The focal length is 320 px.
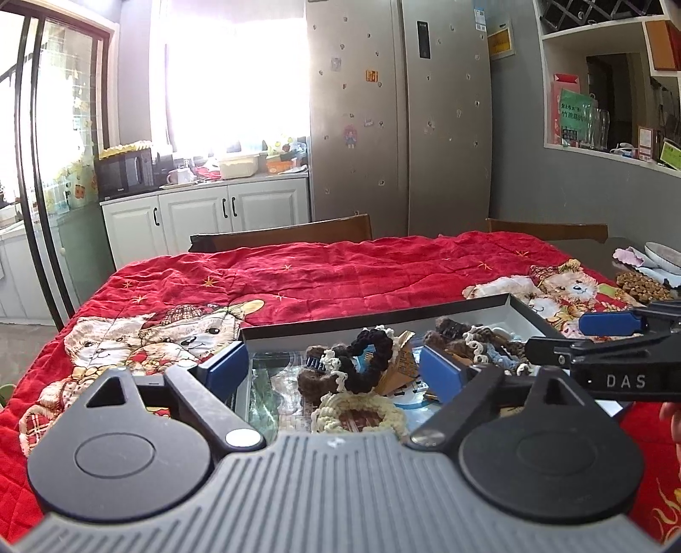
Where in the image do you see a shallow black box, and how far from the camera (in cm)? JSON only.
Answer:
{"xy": [383, 317], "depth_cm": 33.2}

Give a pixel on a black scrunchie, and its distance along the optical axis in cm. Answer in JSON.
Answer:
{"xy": [370, 355], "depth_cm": 25.6}

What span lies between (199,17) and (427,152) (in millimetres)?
1943

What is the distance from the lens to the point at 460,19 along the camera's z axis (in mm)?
1118

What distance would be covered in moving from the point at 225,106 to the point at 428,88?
1.40 m

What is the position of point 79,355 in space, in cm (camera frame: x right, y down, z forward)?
(-33.6, 11.1, 30.1)

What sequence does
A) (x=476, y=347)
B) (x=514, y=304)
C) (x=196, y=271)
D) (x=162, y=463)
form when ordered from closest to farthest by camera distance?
1. (x=162, y=463)
2. (x=476, y=347)
3. (x=514, y=304)
4. (x=196, y=271)

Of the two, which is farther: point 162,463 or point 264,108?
point 264,108

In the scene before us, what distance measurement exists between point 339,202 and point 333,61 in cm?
65.6

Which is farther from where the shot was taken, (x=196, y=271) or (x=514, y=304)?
(x=196, y=271)

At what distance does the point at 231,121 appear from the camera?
1.96m

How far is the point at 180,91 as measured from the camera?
182.2cm

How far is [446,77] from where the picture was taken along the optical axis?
48.90 inches

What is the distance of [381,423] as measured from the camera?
21.3 centimetres

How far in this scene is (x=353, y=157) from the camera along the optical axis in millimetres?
1358

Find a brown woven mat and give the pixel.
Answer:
(642, 285)

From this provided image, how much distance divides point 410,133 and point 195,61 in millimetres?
1666

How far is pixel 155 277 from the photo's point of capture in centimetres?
51.2

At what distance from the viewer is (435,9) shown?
43.07 inches

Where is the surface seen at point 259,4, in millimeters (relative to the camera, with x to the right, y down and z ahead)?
(-551, -1898, 1610)
